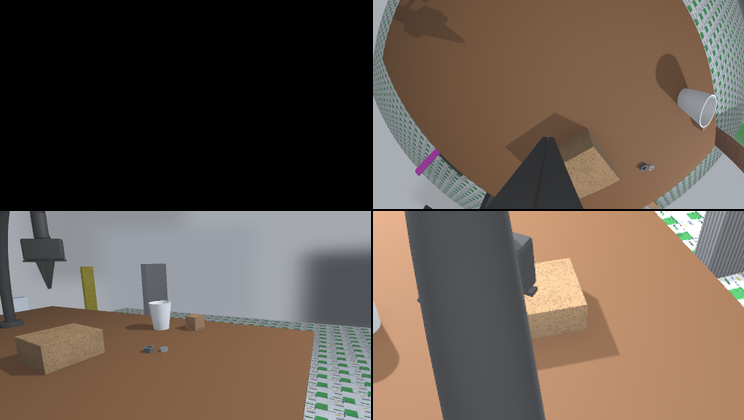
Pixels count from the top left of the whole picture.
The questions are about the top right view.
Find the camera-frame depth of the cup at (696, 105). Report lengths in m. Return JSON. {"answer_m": 0.198}
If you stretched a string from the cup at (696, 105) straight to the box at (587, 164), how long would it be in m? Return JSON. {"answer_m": 0.287}
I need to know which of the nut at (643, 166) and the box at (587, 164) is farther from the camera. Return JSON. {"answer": "nut"}
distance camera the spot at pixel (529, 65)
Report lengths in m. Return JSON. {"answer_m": 0.260}
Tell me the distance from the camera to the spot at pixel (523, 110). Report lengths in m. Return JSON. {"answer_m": 0.294}
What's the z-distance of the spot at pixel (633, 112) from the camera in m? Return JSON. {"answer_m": 0.290}
